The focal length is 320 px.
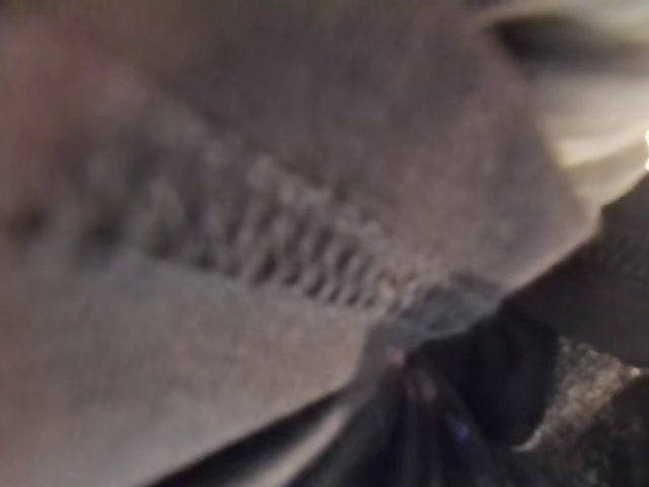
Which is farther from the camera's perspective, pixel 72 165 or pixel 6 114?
pixel 72 165

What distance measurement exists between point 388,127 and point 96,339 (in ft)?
0.296

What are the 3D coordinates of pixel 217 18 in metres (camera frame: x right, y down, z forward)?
(-0.020, -0.043, 0.056)

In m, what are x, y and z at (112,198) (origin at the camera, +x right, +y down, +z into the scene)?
(-0.050, -0.015, 0.073)

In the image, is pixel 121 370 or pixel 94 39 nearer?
pixel 94 39

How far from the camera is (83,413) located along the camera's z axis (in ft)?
0.251

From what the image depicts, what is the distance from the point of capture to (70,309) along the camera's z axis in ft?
0.255

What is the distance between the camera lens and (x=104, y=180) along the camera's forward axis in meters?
0.069

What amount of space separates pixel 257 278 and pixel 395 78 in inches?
2.24

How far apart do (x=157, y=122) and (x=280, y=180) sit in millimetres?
36

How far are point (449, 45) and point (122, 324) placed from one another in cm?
10.2

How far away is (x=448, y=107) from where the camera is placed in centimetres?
7.2

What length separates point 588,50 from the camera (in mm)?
67

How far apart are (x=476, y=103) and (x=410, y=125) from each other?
0.050ft

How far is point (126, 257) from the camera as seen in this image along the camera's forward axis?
8.4 cm

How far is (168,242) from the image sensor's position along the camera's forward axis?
0.285 ft

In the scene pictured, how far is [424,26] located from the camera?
0.061m

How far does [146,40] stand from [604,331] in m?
0.197

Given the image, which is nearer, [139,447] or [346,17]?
[346,17]

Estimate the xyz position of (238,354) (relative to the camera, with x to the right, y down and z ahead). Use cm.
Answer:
(-2.2, 2.2, 7.4)

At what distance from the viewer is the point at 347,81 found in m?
0.075
